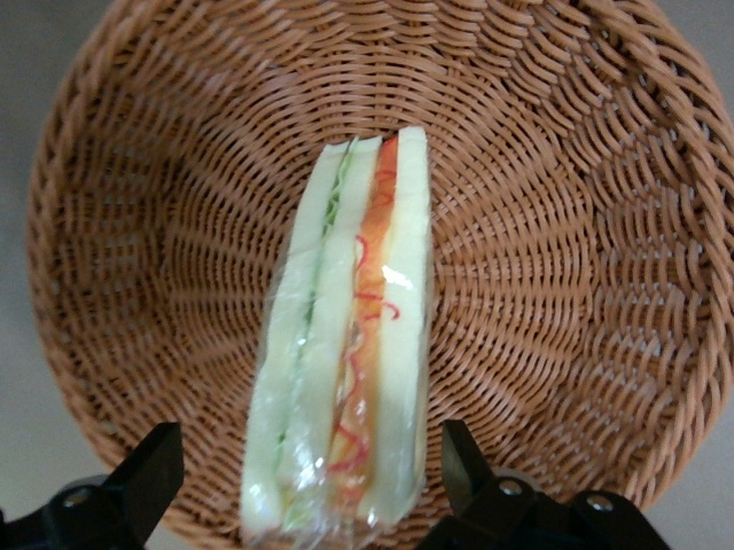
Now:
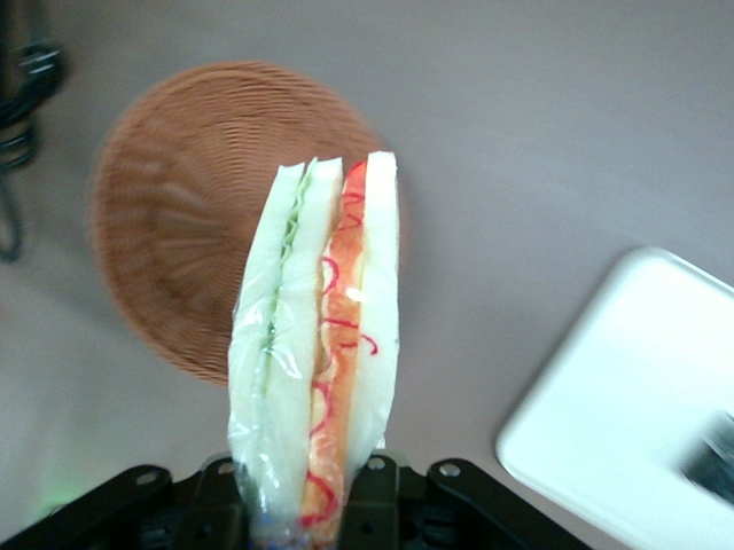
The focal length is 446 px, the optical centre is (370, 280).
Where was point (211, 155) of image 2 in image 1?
[346, 105]
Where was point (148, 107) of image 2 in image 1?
out of view
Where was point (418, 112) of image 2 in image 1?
out of view
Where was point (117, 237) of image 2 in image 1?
[98, 195]
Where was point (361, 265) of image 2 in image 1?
moved
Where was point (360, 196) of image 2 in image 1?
moved
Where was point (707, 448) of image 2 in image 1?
out of view
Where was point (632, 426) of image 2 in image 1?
out of view
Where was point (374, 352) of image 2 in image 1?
moved
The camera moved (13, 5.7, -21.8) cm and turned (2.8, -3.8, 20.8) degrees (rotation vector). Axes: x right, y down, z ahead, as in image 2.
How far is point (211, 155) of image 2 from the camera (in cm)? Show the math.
Same point in image 1: (346, 105)
Lens distortion: small
With the camera's turn undone = (346, 105) rotated by (-2.8, 3.8, -20.8) degrees = (320, 144)
Parallax in x = 320 − 211 = 109 px
Pixels from centre = 320 − 370 = -50 px
Depth = (focal length × move right − pixels from centre × move ahead) ÷ parallax = (446 × 13 − (-50) × (-21.8)) ÷ 109 = (5798 − 1090) ÷ 109 = 4708 ÷ 109 = 43.2 cm
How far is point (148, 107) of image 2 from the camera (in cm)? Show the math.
Same point in image 1: out of view, so can't triangulate
Depth by eye ≈ 39.3 cm
